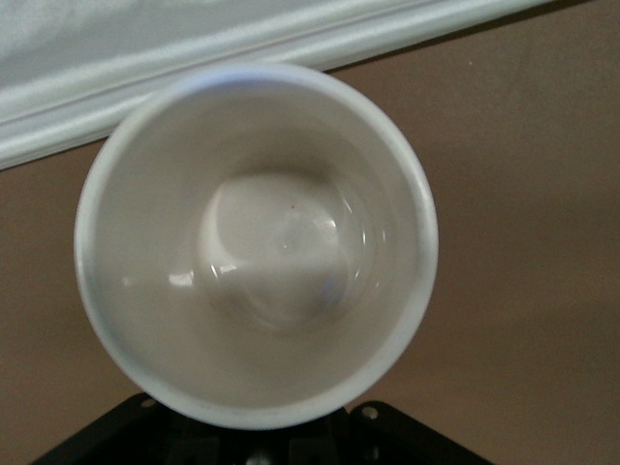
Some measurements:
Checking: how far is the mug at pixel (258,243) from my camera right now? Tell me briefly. Measured from the camera, the mug at pixel (258,243) is 172 millimetres away.
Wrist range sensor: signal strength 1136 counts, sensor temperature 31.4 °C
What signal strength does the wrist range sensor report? The wrist range sensor reports a signal strength of 1136 counts.
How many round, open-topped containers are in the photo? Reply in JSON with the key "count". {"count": 1}
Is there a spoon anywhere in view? No, there isn't one.
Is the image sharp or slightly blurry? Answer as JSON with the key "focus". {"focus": "slightly blurry"}
